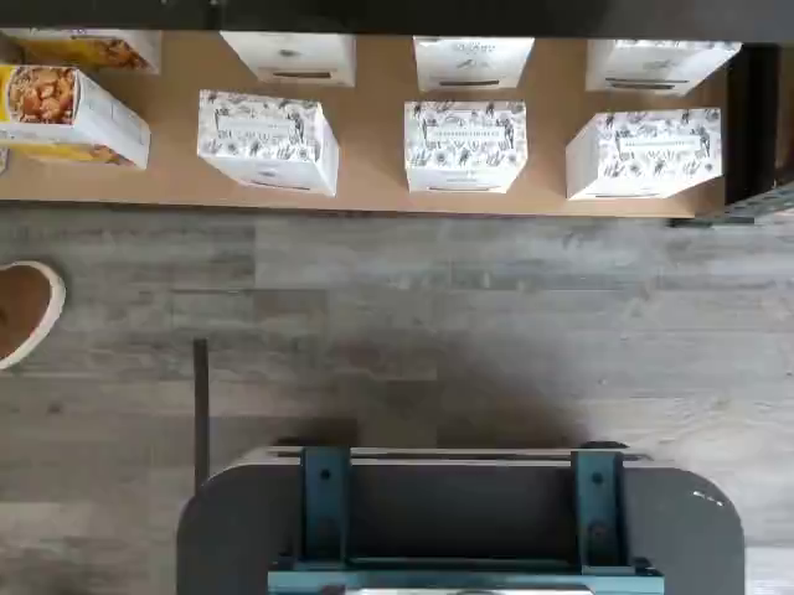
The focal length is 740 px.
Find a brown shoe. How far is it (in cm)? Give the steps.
Pixel: (31, 288)
Opposite edges: (32, 262), (32, 350)
Apparent size = 350 - 262 = 88 px
True size ≈ 11.5 cm
Distance = focal length * true size / apparent size = 740 * 11.5 / 88 = 96.7 cm
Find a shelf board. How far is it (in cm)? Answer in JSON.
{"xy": [365, 114], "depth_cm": 92.4}
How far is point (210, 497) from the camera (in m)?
0.665
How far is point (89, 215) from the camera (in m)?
1.012
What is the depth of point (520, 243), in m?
0.989
